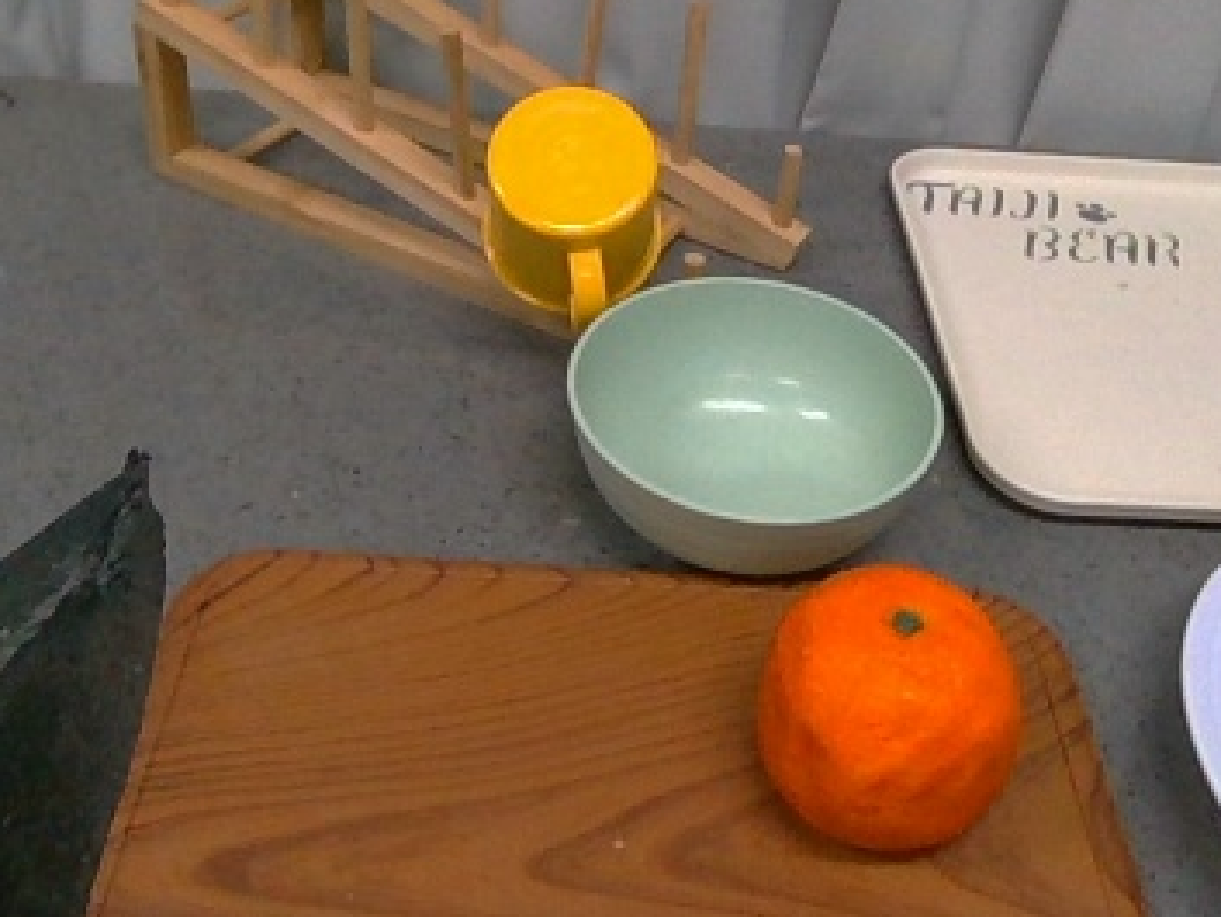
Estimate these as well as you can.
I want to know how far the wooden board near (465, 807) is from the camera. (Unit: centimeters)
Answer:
40.8 centimeters from the camera.
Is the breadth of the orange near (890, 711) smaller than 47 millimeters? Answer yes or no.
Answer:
no
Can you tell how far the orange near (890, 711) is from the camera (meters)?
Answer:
It's 0.367 meters away.
